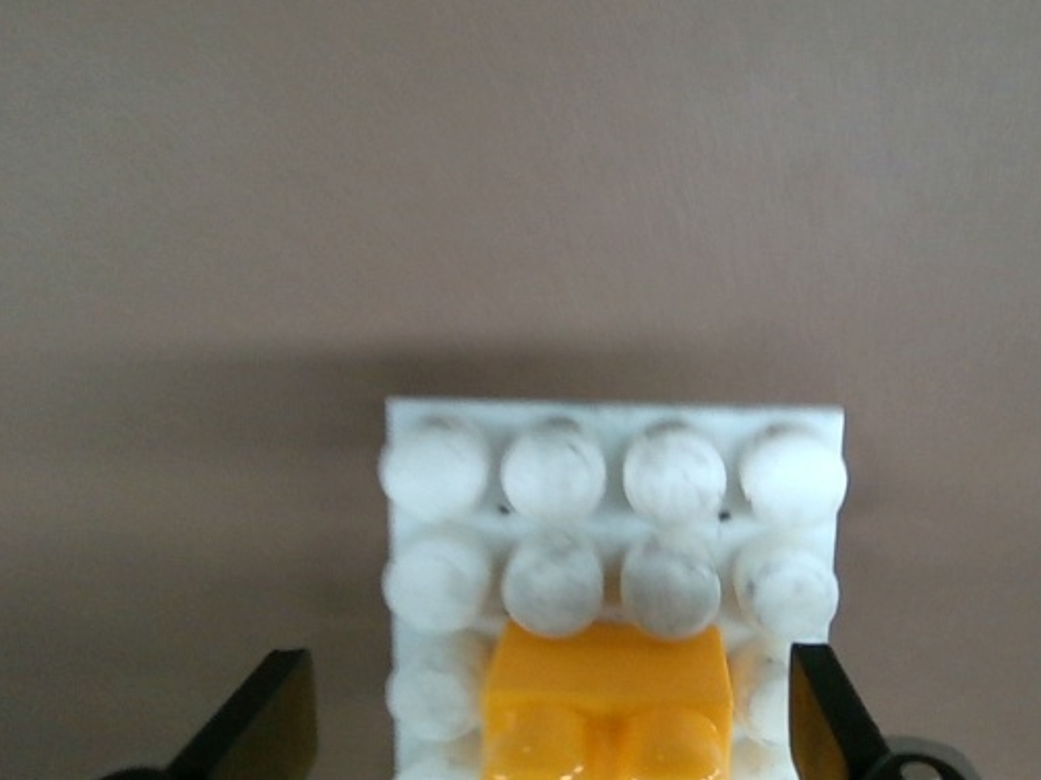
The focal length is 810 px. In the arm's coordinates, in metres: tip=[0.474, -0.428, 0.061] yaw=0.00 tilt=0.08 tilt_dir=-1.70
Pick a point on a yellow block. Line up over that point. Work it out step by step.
Yellow block: pixel (605, 731)
Spot straight below the gripper: (568, 573)
Offset right in the picture ≈ 0.010 m
Offset up in the picture ≈ -0.025 m
Picture right, in the arm's axes = (cos(yaw), sin(yaw)) = (cos(0.00), sin(0.00)) = (1.000, 0.000)
Picture up, in the arm's axes = (-sin(yaw), cos(yaw)) = (0.000, 1.000)
Move = offset right * picture right + offset up * picture up = 0.010 * (1.000, 0.000) + (-0.025) * (0.000, 1.000) = (0.010, -0.025) m
Target = tip + move = (0.474, -0.428) + (0.010, -0.025) = (0.484, -0.453) m
Distance to move = sqrt(0.010^2 + (-0.025)^2) = 0.027 m
Lined up before moving (within 0.02 m)? 0.027 >= 0.02, so no
